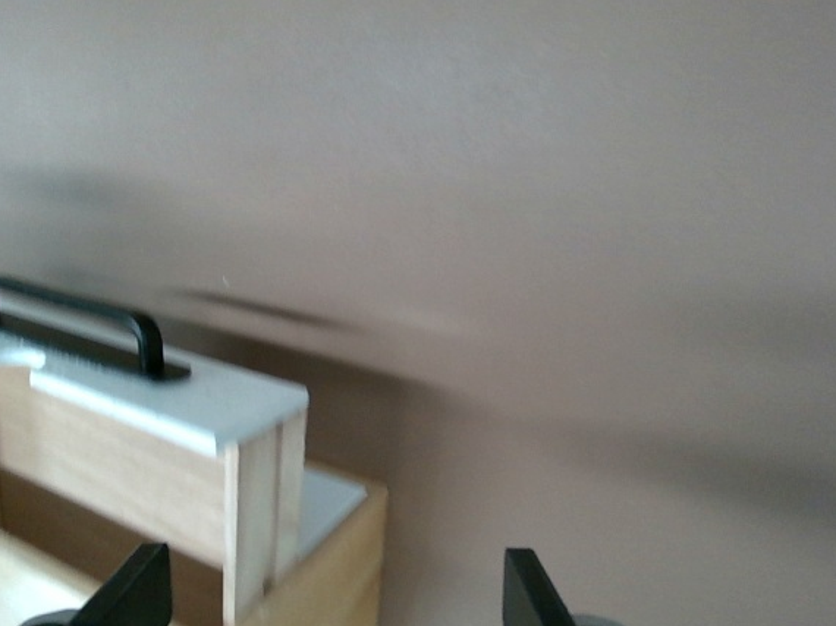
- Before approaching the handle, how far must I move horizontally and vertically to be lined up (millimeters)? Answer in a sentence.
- To center the handle on the tool axis, the gripper moves 121 millimeters to the left and 57 millimeters up.
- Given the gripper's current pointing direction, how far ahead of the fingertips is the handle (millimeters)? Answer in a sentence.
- Along the gripper's pointing direction, the handle lies ahead of the fingertips by 158 millimeters.
